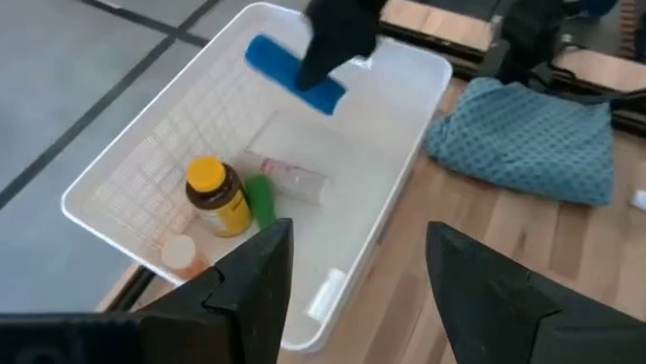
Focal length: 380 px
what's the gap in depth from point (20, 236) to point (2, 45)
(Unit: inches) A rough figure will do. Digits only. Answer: 24
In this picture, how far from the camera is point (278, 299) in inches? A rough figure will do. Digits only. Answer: 3
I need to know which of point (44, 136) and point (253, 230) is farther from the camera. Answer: point (44, 136)
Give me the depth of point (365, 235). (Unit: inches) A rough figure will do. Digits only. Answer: 22
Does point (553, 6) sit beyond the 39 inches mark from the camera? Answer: nope
